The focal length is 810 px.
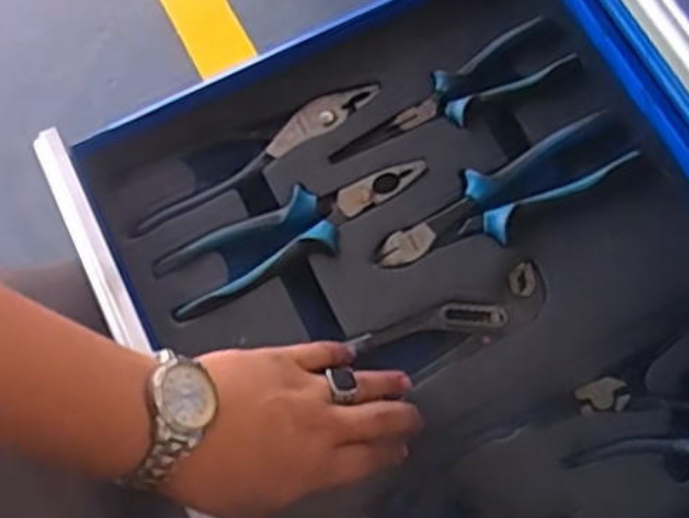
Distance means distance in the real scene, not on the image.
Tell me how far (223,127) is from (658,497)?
0.392m

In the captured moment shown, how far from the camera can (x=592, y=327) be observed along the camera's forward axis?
0.537 m

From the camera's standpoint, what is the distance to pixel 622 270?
54.3 centimetres

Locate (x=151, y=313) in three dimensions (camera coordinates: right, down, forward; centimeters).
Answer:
(-13.2, 3.7, 56.1)

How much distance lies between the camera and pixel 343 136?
1.939 feet

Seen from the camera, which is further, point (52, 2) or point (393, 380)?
point (52, 2)

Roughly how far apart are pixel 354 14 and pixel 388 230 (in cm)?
17.1

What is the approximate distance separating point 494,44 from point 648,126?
0.418 ft

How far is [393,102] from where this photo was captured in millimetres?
593

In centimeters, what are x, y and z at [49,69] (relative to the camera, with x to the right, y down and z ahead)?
(-54.8, -35.3, 151.5)

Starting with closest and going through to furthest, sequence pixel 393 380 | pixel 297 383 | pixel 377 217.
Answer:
pixel 297 383 → pixel 393 380 → pixel 377 217

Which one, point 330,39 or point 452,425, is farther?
point 330,39

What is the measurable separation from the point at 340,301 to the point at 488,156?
149 mm

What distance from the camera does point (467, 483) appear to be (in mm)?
512

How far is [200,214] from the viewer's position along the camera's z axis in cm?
58.0

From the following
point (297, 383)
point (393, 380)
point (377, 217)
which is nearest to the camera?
point (297, 383)

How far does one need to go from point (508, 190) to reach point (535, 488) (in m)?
0.200

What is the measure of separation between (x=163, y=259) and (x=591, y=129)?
316 millimetres

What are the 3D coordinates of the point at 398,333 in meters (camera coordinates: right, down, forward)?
(0.037, 0.050, 0.542)

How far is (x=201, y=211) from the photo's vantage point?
1.905ft

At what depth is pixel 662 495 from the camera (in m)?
0.500

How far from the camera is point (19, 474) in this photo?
1.510 ft

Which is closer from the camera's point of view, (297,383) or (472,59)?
(297,383)
